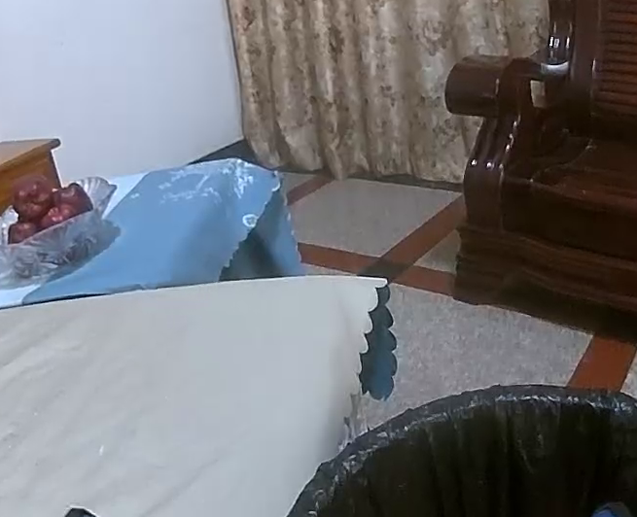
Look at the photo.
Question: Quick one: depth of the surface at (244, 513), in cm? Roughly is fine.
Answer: 42 cm

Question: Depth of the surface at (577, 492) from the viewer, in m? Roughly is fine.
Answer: 0.43 m

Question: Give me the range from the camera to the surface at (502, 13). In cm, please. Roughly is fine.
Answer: 200 cm

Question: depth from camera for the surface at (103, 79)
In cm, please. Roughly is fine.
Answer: 223 cm

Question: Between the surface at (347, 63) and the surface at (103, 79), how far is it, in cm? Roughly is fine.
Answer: 101 cm

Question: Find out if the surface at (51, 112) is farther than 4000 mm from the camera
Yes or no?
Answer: no

